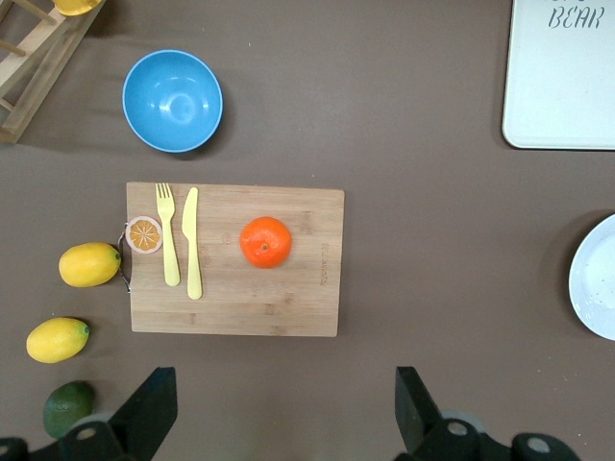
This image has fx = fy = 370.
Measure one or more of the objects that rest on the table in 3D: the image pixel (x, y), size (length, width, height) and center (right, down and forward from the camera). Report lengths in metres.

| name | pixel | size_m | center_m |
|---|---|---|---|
| yellow lemon | [94, 263] | [0.076, 0.061, 0.057] | [-0.319, 0.048, 0.560] |
| blue bowl | [173, 102] | [0.133, 0.131, 0.047] | [-0.189, -0.183, 0.538] |
| yellow lemon | [56, 340] | [0.075, 0.060, 0.056] | [-0.377, 0.163, 0.573] |

